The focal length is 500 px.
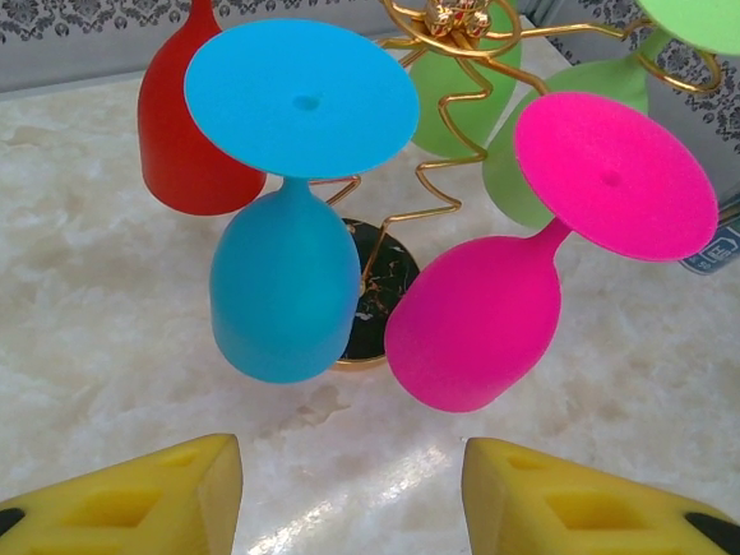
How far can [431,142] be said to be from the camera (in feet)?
1.30

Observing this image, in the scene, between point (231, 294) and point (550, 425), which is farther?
point (550, 425)

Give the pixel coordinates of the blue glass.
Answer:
(283,286)

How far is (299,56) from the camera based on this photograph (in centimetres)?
17.1

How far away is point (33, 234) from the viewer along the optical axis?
1.433ft

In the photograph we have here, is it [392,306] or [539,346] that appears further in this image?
[392,306]

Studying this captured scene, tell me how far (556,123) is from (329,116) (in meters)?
0.08

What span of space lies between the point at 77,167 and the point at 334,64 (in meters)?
0.42

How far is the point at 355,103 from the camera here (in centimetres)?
16.3

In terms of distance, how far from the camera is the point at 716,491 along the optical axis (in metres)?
0.47

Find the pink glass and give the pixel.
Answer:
(472, 331)

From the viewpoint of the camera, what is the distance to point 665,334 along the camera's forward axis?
551mm

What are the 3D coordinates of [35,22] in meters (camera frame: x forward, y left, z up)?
(0.492, 0.342, 0.261)

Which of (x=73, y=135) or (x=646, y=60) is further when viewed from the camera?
(x=73, y=135)

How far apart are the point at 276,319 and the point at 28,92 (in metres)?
0.49

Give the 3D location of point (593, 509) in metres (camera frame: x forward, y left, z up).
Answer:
(0.073, -0.032, -0.033)

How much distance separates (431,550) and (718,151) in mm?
666

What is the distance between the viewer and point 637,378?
51.4 centimetres

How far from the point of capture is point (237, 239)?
0.22 metres
